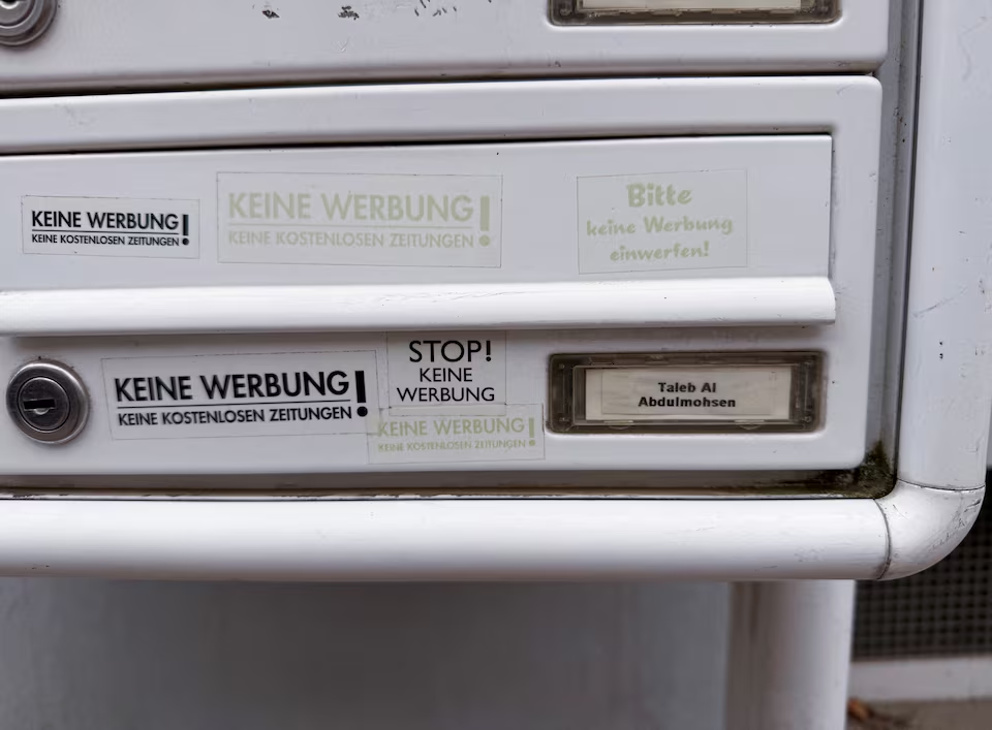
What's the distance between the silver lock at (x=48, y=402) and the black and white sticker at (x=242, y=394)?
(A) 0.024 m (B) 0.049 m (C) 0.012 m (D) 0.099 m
(B)
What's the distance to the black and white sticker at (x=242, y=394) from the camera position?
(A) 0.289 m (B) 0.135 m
(A)
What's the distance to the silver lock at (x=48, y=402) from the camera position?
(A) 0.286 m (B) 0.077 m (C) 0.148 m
(A)
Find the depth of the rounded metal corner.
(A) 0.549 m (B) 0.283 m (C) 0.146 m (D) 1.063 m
(B)
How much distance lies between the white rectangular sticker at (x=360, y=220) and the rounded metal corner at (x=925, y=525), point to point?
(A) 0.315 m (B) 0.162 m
(B)
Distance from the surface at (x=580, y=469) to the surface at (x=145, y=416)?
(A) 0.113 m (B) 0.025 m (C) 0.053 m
(A)
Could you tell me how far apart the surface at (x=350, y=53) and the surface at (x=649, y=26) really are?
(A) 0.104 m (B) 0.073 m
(B)
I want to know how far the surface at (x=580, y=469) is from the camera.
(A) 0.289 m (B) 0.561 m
(A)
